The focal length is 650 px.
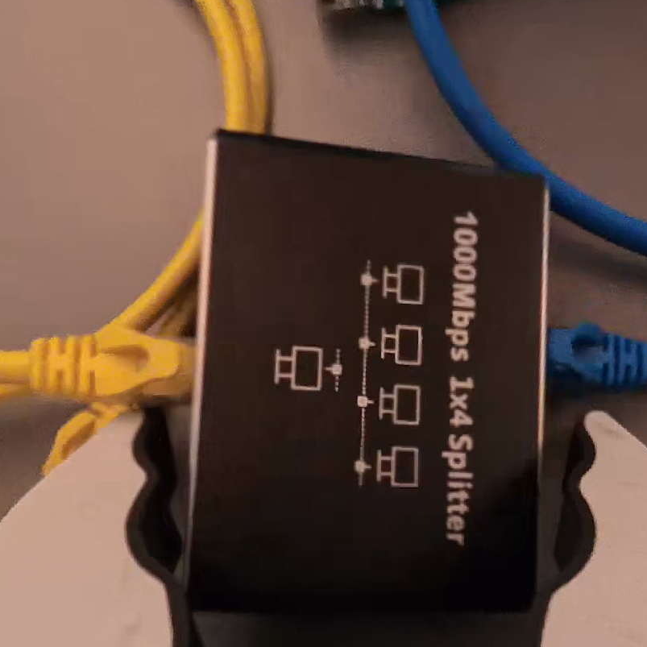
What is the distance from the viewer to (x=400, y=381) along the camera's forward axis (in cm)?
11.5

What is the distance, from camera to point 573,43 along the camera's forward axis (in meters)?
0.165

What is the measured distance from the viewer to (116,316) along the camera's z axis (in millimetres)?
158

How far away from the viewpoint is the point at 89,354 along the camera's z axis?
121 mm

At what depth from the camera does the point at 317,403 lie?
0.113m

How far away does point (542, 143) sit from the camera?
0.159m

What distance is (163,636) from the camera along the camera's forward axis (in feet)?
0.237

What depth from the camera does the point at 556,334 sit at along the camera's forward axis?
129mm

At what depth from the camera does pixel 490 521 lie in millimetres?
109

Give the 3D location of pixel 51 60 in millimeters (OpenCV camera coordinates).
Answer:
(-64, -59, 177)

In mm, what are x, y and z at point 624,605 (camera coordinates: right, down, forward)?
(38, 35, 72)
